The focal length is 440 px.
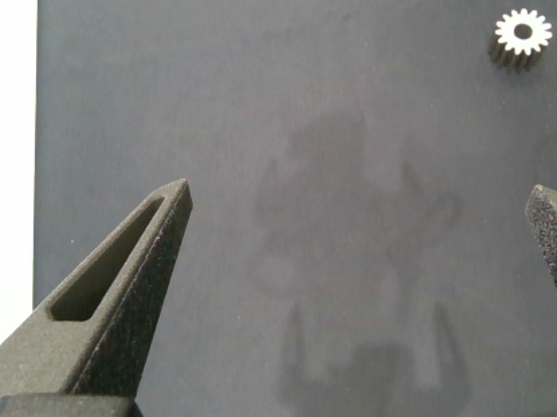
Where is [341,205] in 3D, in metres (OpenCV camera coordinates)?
(0.052, -0.002, 0.352)

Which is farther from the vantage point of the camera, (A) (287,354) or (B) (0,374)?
(A) (287,354)

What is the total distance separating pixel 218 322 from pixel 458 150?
237 millimetres

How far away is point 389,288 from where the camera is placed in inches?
12.89

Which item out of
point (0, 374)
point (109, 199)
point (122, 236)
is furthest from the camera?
point (109, 199)

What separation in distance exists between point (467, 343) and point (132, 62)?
0.385 meters

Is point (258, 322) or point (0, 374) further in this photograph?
point (258, 322)

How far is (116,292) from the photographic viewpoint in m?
0.085

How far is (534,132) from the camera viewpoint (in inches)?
13.13

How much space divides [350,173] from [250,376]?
0.178 metres

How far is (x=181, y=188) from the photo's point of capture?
12.0cm

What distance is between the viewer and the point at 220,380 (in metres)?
0.337

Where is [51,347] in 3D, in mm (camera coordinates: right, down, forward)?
(-37, 23, 75)

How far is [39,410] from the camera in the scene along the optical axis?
0.064 metres

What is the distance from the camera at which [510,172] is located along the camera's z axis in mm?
329

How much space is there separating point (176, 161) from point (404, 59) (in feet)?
0.719

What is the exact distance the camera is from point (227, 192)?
37.5 cm

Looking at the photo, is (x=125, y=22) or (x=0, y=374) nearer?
(x=0, y=374)

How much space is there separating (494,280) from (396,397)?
113 millimetres

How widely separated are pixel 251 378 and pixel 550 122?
1.027 ft

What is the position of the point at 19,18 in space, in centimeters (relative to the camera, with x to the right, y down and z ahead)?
(-26.1, -19.4, 46.9)

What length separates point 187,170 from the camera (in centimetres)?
38.8

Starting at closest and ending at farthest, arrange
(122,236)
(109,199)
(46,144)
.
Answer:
(122,236) → (109,199) → (46,144)
